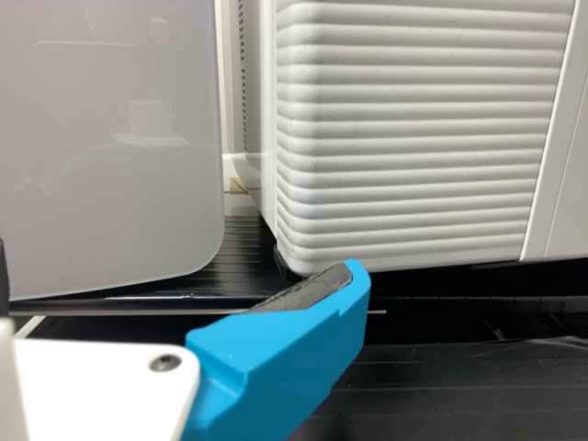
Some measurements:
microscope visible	false
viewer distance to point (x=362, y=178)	19.6 cm
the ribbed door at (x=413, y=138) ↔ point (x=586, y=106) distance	8.2 cm
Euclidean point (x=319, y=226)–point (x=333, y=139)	4.3 cm
